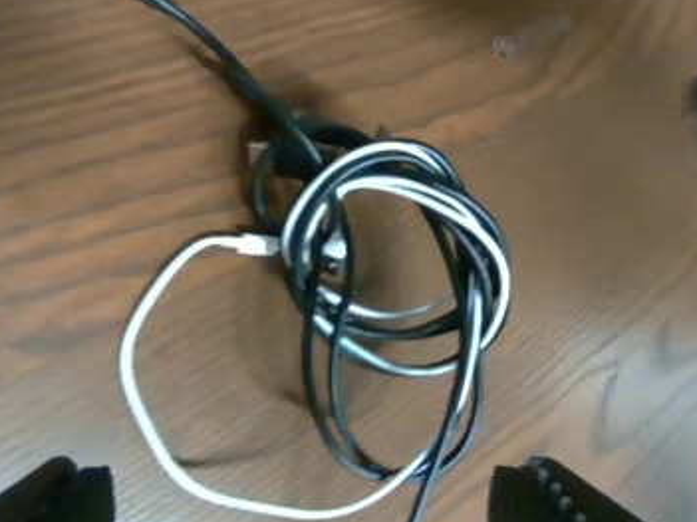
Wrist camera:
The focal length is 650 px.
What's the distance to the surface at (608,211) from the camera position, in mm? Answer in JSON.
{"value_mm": 453}

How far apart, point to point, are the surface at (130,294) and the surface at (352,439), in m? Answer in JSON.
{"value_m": 0.12}

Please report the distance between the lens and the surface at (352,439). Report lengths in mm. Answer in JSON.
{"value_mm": 299}

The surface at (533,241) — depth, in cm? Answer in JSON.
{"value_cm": 40}

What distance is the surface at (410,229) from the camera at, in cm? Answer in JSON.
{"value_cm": 34}

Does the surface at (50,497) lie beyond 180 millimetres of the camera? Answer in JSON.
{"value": false}

